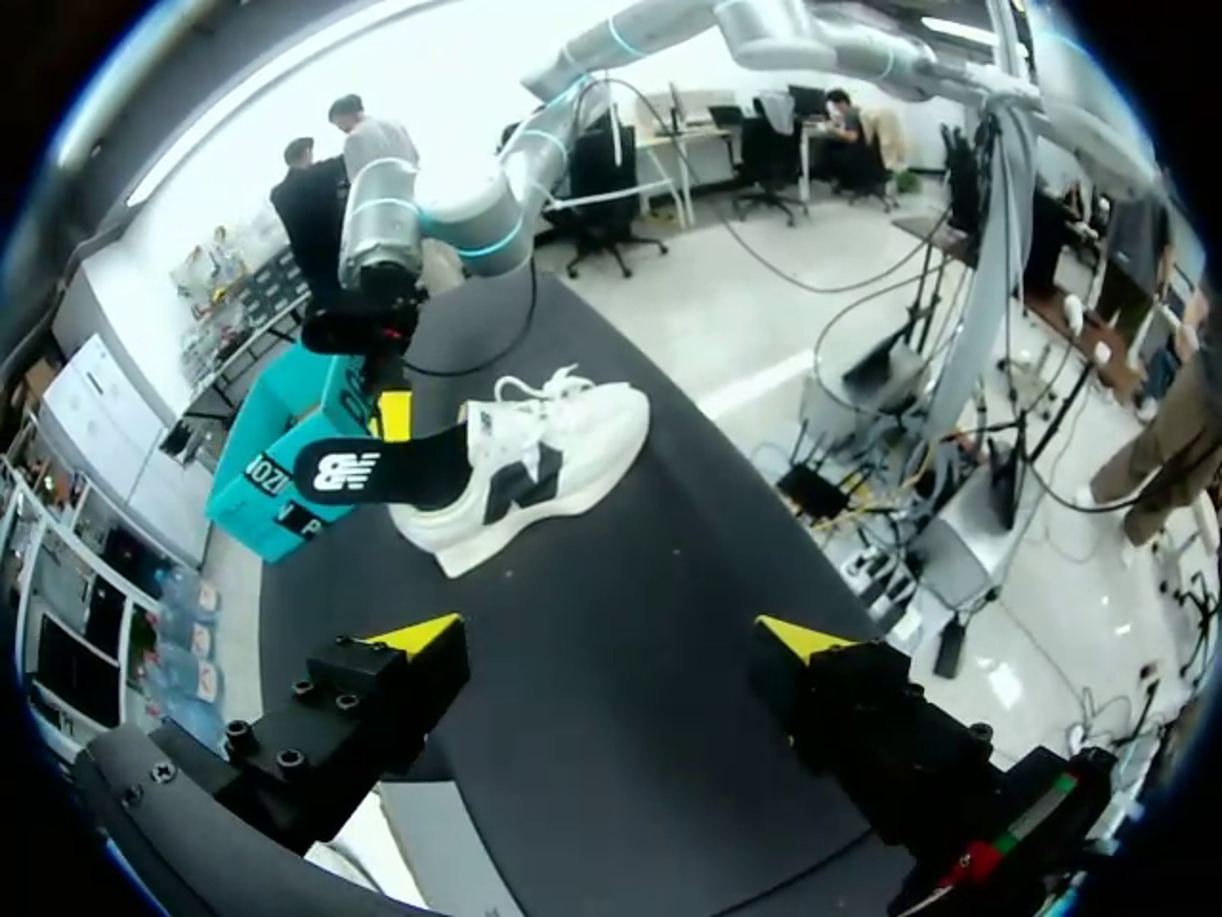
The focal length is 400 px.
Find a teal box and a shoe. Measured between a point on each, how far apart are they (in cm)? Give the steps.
Teal box: at (302, 400), depth ~ 69.1 cm
Shoe: at (548, 453), depth ~ 37.8 cm
Difference in the image plane ~ 64.0 cm
Depth difference = 69.1 - 37.8 = 31.3 cm
Distance = sqrt(difference in the image plane**2 + depth difference**2) = sqrt(64.0**2 + 31.3**2) = 71.2 cm
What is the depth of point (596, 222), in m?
2.122
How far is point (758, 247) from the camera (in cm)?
231.3
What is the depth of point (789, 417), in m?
1.413
